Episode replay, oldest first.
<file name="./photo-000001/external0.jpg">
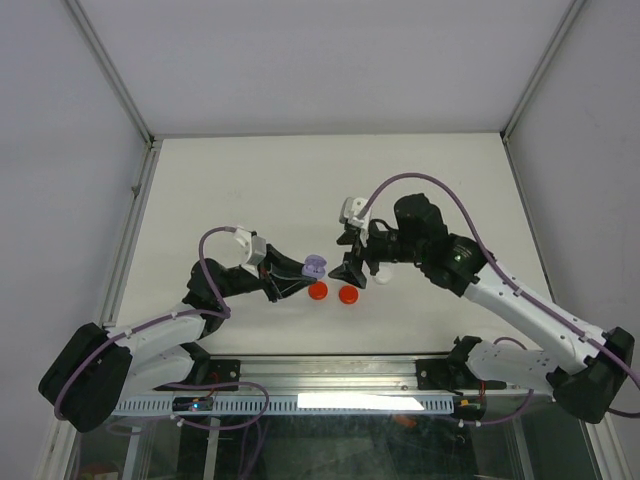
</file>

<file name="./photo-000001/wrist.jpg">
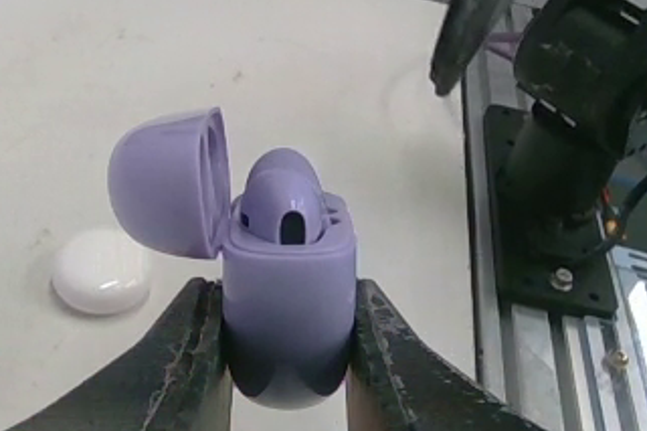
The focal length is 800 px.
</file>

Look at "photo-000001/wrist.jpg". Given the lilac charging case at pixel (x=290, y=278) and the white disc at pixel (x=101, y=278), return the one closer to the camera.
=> lilac charging case
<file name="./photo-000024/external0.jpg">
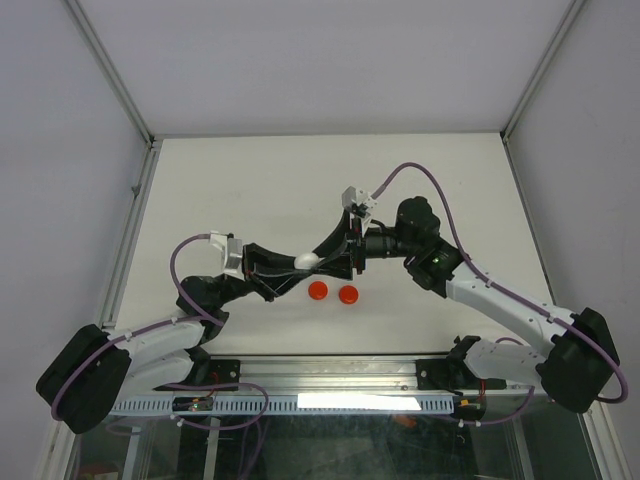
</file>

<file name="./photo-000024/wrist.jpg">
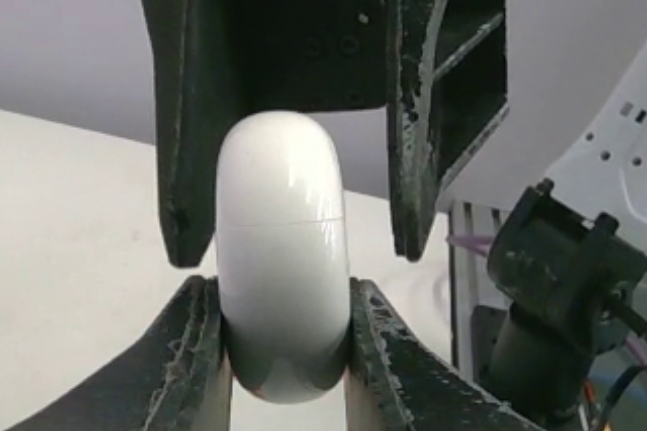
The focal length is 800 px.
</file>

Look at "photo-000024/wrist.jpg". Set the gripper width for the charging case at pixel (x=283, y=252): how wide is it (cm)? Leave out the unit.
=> 2.0
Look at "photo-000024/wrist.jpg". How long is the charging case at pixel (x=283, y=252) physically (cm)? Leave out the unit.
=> 4.7
